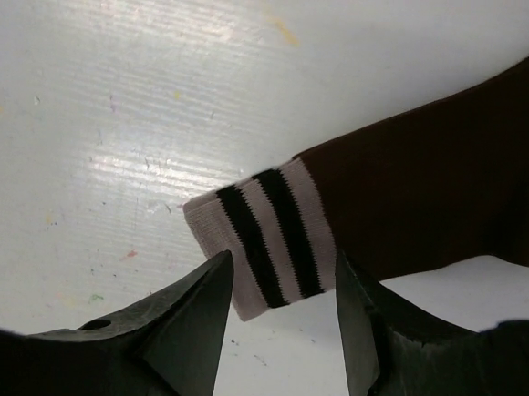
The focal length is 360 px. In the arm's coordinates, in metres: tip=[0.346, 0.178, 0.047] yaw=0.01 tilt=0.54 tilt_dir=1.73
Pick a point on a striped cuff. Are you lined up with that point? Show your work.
Striped cuff: at (266, 218)
Where the gripper would land: (290, 235)
Offset right in the picture ≈ -0.011 m
Offset up in the picture ≈ 0.009 m
Picture right, in the arm's axes = (cos(yaw), sin(yaw)) = (cos(0.01), sin(0.01)) = (1.000, 0.010)
Picture up, in the arm's axes = (-sin(yaw), cos(yaw)) = (-0.010, 1.000)
Move = offset right × picture right + offset up × picture up = -0.011 × (1.000, 0.010) + 0.009 × (-0.010, 1.000) = (-0.011, 0.009) m
New position = tip + move = (0.346, 0.178) + (-0.011, 0.009) = (0.335, 0.187) m
Distance to move = √((-0.011)² + 0.009²) = 0.014 m
Lined up (within 0.02 m)? 0.014 < 0.02, so yes
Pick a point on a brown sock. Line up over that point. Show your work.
Brown sock: at (469, 175)
Where the gripper would land: (290, 235)
Offset right in the picture ≈ 0.081 m
Offset up in the picture ≈ 0.032 m
Picture right, in the arm's axes = (cos(yaw), sin(yaw)) = (cos(0.01), sin(0.01)) = (1.000, 0.010)
Picture up, in the arm's axes = (-sin(yaw), cos(yaw)) = (-0.010, 1.000)
Move = offset right × picture right + offset up × picture up = 0.081 × (1.000, 0.010) + 0.032 × (-0.010, 1.000) = (0.081, 0.033) m
New position = tip + move = (0.346, 0.178) + (0.081, 0.033) = (0.427, 0.211) m
Distance to move = √(0.081² + 0.033²) = 0.087 m
Already lined up (within 0.02 m)? 0.087 ≥ 0.02, so no
